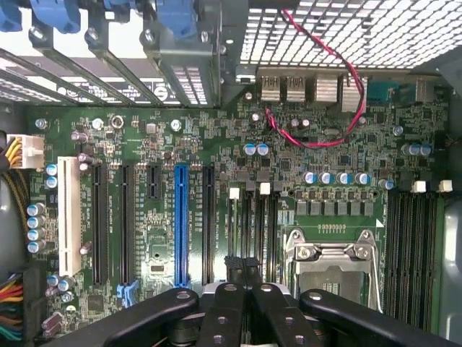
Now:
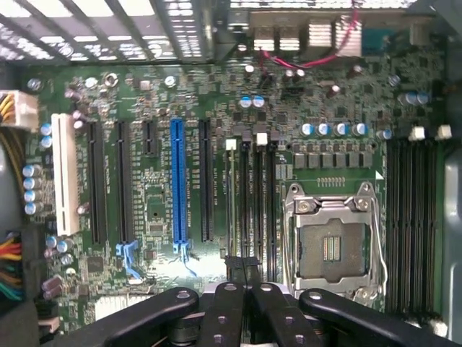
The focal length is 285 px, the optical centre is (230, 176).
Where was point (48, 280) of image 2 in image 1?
[48, 319]
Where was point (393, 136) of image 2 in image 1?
[394, 187]
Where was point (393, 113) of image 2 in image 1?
[396, 163]
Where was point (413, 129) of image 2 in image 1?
[415, 183]
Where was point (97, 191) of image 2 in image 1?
[100, 231]
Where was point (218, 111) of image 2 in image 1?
[222, 156]
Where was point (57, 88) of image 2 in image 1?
[64, 128]
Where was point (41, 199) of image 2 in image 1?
[44, 236]
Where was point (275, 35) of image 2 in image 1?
[282, 86]
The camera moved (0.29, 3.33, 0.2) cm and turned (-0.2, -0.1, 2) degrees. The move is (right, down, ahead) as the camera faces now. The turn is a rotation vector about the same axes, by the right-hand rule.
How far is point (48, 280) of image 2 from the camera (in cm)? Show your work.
Same point in image 1: (48, 319)
Lens distortion: small
Without the rotation = (48, 319) rotated by (0.2, 0.1, -2) degrees = (54, 324)
Shift in y = 324 - 280 = 44 px
Pixels from centre = 324 - 176 = 148 px
Depth = (focal length × move down - pixels from centre × move ahead) / shift = (285 × 3.33 - 148 × 0.2) / 44 = (949.05 - 29.6) / 44 = 919.45 / 44 = 20.9 cm
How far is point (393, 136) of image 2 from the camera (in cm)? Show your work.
Same point in image 1: (394, 187)
Lens distortion: small
Without the rotation = (394, 187) rotated by (0.2, 0.1, -2) degrees = (395, 180)
Shift in y = 180 - 136 = 44 px
Pixels from centre = 180 - 176 = 4 px
Depth = (focal length × move down - pixels from centre × move ahead) / shift = (285 × 3.33 - 4 × 0.2) / 44 = (949.05 - 0.8) / 44 = 948.25 / 44 = 21.6 cm
